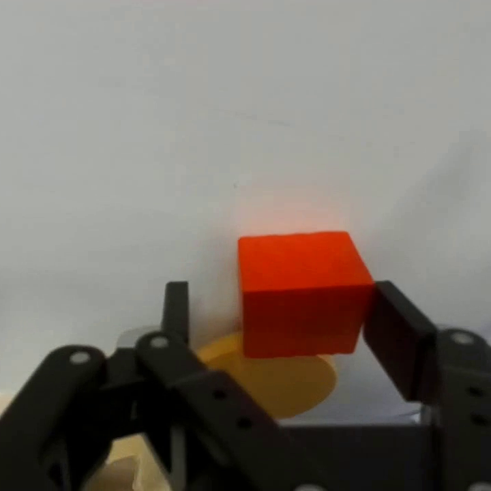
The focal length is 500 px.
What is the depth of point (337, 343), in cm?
17.3
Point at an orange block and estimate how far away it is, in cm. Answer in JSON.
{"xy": [305, 294], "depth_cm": 15.5}
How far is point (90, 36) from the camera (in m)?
0.13
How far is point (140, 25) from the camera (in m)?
0.12
